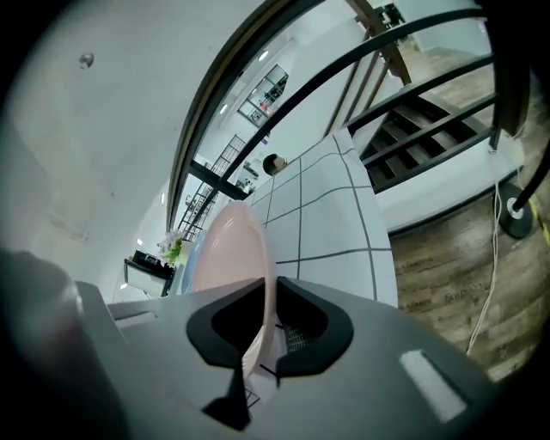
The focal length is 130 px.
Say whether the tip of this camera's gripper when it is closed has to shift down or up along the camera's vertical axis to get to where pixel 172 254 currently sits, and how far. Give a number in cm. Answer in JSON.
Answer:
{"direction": "down", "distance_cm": 13.5}

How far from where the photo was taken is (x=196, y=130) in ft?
1.160

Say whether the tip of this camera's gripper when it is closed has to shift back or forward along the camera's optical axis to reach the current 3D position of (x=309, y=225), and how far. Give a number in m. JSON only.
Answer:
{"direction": "forward", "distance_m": 0.032}

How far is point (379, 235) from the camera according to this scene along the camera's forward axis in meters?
0.088

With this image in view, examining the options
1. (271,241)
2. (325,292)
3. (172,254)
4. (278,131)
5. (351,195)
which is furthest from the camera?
(278,131)

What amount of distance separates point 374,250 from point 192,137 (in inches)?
22.13

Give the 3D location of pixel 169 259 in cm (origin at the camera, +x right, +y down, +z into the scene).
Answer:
(-50.1, 21.4, 49.2)

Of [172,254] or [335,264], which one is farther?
[172,254]

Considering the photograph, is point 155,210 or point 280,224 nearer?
point 280,224

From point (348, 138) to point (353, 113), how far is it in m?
1.812

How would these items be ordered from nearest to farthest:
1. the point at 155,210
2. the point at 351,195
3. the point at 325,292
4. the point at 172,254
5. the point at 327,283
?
the point at 325,292 → the point at 327,283 → the point at 351,195 → the point at 172,254 → the point at 155,210

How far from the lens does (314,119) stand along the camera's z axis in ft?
4.631

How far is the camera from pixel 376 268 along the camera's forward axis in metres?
0.076

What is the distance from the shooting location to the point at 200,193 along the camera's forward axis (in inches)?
193.06

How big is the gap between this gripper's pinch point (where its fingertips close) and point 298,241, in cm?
5.2

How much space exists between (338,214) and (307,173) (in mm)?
92

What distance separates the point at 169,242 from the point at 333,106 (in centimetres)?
201.9

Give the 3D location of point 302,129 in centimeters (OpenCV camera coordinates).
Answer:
(36.1, -114.9, 154.4)

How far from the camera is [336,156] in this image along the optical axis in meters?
0.152

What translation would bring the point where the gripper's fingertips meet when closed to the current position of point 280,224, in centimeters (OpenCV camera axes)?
(1.3, -3.9, 7.2)

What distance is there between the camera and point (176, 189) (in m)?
0.618

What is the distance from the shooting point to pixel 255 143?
0.413 meters

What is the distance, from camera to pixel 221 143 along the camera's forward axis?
566.8 cm

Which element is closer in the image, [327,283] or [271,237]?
[327,283]

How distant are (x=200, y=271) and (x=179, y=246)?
0.472m

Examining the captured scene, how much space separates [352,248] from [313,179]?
10.6 cm

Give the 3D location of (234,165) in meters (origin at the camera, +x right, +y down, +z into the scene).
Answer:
(-0.172, -0.203, 0.501)
